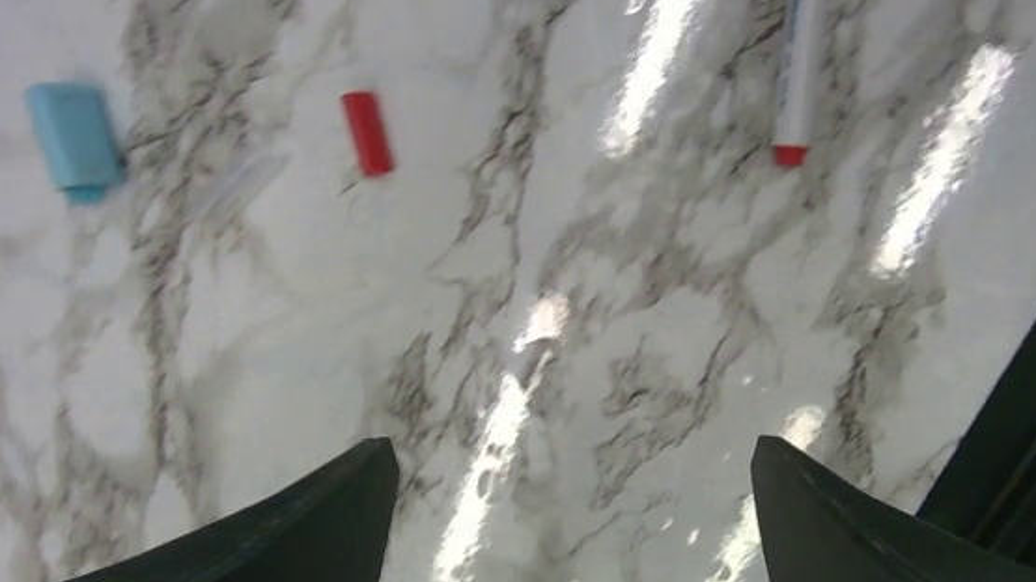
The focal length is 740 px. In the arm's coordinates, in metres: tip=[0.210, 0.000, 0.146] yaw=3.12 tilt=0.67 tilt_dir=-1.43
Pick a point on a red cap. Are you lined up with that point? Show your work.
Red cap: at (363, 110)
Where the gripper would land if lowered straight down: (634, 337)
Offset right in the image ≈ -0.102 m
Offset up in the image ≈ 0.087 m
Image right, in the arm's axes = (cos(yaw), sin(yaw)) = (cos(3.12), sin(3.12)) = (-1.000, 0.022)
Image up, in the arm's axes = (-sin(yaw), cos(yaw)) = (-0.022, -1.000)
Move = offset right * image right + offset up * image up = -0.102 * (-1.000, 0.022) + 0.087 * (-0.022, -1.000) = (0.100, -0.089) m
New position = tip + move = (0.210, 0.000) + (0.100, -0.089) = (0.310, -0.089) m
Length of the move = sqrt(0.100^2 + (-0.089)^2) = 0.134 m
Lined up (within 0.02 m)? 0.134 >= 0.02, so no
